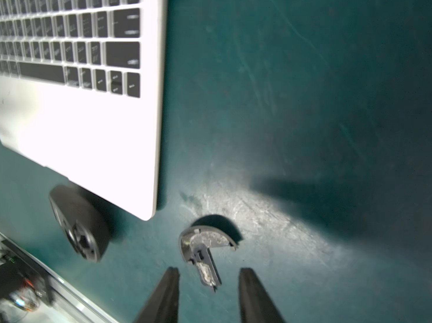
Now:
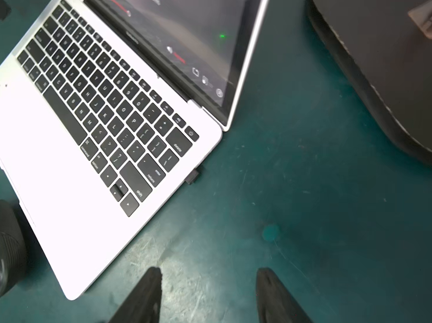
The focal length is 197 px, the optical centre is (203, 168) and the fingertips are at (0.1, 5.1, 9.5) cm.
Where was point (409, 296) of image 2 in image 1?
out of view
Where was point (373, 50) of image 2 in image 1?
out of view
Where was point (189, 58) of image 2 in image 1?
out of view
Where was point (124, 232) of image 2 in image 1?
[146, 116]
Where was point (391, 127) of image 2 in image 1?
out of view
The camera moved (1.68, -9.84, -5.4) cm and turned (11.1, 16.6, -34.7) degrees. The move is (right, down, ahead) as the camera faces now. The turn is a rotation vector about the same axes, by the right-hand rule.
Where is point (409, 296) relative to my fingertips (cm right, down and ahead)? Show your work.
Match in image 1: out of view, so can't triangulate
Depth: about 14.2 cm
Right of the camera: about 14.9 cm
Down from the camera: about 8.6 cm
From the fingertips = (right, down, depth) - fingertips = (14.9, 8.6, 14.2) - (0.1, 5.1, 9.5) = (14.8, 3.5, 4.7) cm
If I closed now, would that point be between the fingertips? no
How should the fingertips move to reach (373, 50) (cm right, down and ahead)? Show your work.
Match in image 1: out of view, so can't triangulate
Depth: about 15.5 cm
Right of the camera: about 13.4 cm
Down from the camera: about -8.7 cm
From the fingertips = (right, down, depth) - fingertips = (13.4, -8.7, 15.5) - (0.1, 5.1, 9.5) = (13.3, -13.8, 6.0) cm
If I closed now, would that point be between the fingertips? no
